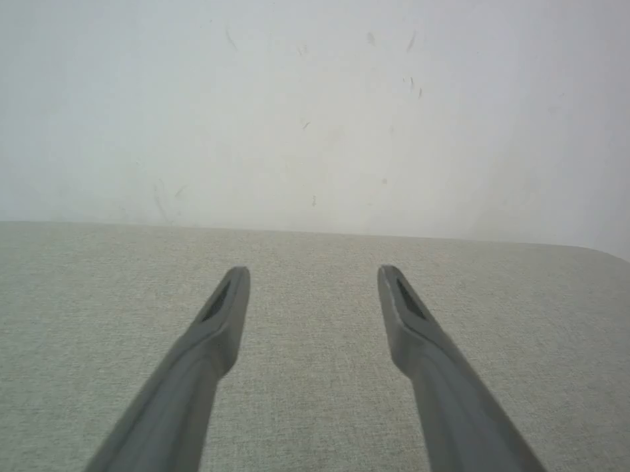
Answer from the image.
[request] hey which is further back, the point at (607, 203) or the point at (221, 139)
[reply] point at (607, 203)
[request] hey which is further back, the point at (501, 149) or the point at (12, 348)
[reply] point at (501, 149)
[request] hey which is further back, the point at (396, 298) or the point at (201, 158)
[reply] point at (201, 158)
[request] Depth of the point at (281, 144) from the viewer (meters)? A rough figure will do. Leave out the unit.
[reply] 0.53
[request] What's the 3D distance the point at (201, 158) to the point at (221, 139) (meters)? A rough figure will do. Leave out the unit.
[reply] 0.04
